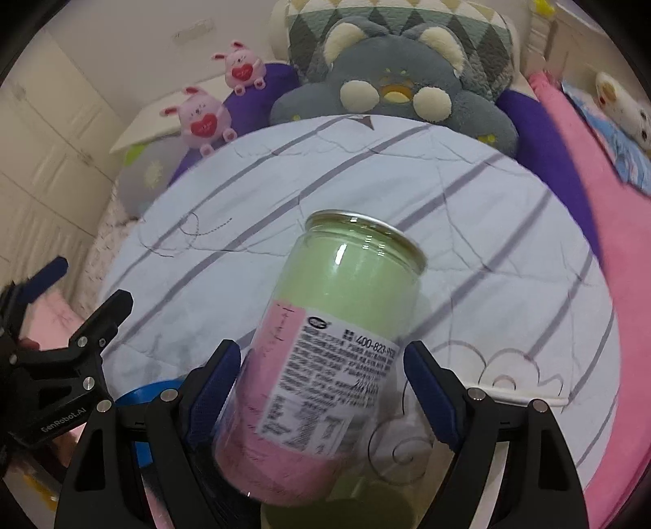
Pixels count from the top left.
depth separation the spot at column 405, row 389 to the spot at column 193, row 163: 12 inches
less depth (the spot at column 219, row 340 vs the spot at column 287, row 405): the spot at column 287, row 405
shallower of the spot at column 168, row 112 and the spot at column 403, row 93: the spot at column 168, row 112
estimated depth of the spot at column 233, row 209: 8 inches
straight-line distance the spot at column 403, row 93 to the spot at column 219, row 340: 24 inches
true distance the spot at column 193, row 163 to the spot at column 168, row 112: 5 inches
